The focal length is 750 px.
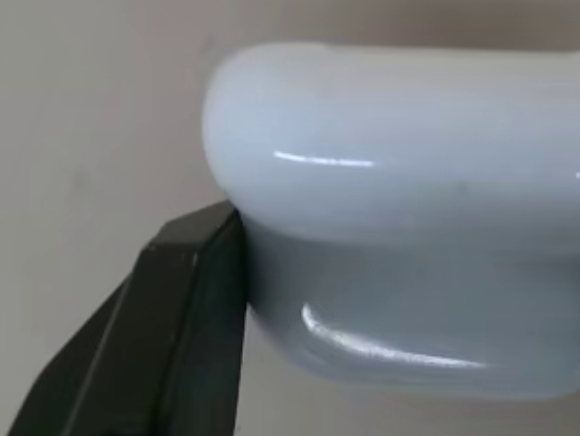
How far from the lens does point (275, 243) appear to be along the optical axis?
88mm

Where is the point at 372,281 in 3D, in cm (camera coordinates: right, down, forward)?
(1.0, 0.7, 8.8)

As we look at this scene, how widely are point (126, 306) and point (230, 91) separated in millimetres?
24

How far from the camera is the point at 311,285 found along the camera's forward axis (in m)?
0.090

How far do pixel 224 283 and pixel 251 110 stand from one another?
0.064 ft

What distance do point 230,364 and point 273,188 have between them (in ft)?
0.072

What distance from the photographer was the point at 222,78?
80 mm

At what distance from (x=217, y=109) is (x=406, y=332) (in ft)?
0.116

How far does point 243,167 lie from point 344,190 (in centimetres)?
1.1

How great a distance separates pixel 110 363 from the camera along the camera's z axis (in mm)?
67

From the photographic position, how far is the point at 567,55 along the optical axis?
0.254ft

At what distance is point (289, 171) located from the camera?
0.077 metres

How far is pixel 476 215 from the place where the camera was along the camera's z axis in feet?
0.249

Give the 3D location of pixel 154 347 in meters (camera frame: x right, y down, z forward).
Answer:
(-0.012, 0.011, 0.068)

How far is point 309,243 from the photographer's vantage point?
86 millimetres

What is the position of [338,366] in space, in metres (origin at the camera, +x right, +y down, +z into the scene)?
(0.006, 0.018, 0.093)

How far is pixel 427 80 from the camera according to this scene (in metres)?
0.076
